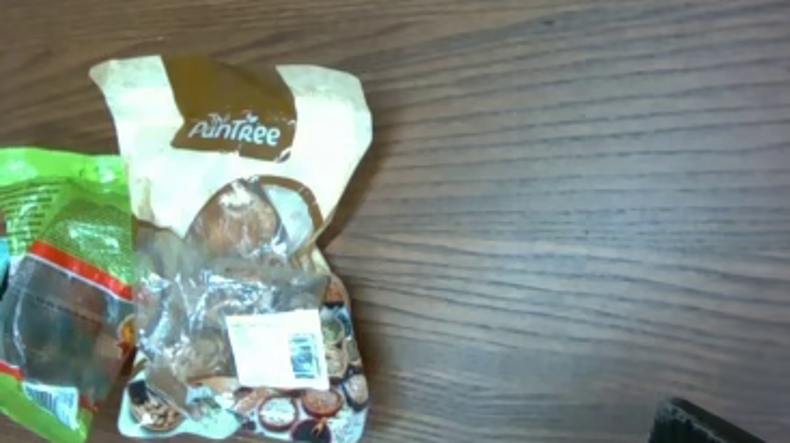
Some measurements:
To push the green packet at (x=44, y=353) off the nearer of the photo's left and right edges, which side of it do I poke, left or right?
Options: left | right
right
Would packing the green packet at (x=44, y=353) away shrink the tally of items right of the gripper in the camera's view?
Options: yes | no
no
